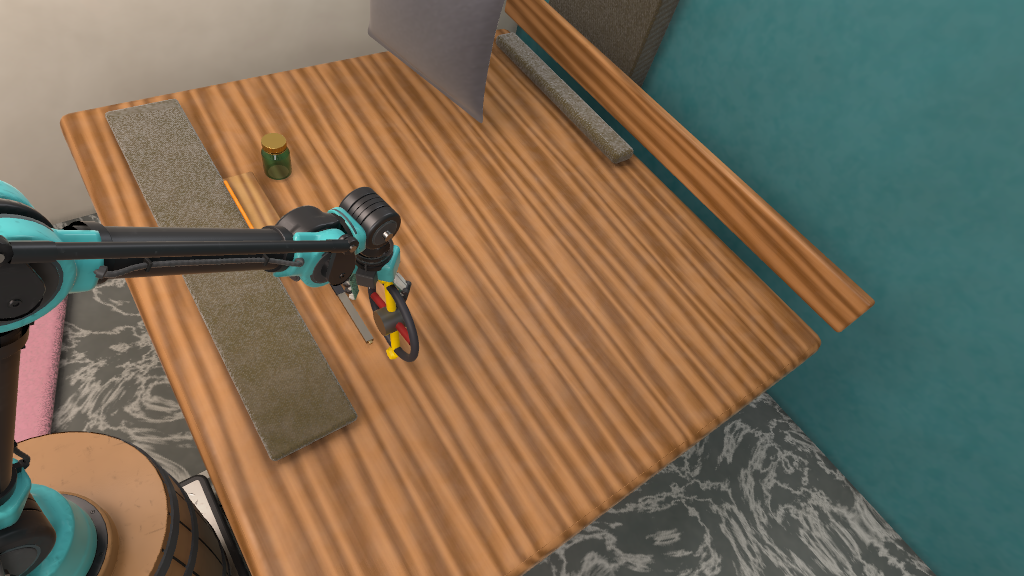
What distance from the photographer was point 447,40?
150.7 cm

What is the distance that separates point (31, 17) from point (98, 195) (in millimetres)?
671

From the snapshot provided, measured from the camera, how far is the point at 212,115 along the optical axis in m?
1.557

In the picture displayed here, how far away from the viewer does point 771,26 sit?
68.02 inches

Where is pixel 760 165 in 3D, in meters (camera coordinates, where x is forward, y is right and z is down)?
(1.925, 0.813, -0.401)

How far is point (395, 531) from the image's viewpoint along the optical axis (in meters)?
1.048

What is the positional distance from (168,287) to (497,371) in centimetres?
71.7

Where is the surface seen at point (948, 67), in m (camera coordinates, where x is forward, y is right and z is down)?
(1.420, 1.054, -0.532)

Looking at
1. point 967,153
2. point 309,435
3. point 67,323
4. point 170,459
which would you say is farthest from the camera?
point 67,323

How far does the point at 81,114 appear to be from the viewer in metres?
1.468

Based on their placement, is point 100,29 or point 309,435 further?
point 100,29

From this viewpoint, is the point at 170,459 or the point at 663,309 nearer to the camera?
the point at 663,309

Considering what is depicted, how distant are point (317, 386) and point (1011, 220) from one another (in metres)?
1.660

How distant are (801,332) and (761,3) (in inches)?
38.24

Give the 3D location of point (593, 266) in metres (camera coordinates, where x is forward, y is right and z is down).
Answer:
(1.517, 0.210, -0.055)

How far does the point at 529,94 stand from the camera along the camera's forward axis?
1.898 metres

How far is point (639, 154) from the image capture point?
2.340 meters

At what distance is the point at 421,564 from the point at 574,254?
824 mm

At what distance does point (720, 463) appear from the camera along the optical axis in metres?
2.045

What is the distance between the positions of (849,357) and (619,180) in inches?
38.35

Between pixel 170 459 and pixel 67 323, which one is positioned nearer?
pixel 170 459

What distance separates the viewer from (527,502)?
3.695ft

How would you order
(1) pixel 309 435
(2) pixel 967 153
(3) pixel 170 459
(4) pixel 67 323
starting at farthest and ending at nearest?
(4) pixel 67 323 > (3) pixel 170 459 > (2) pixel 967 153 > (1) pixel 309 435
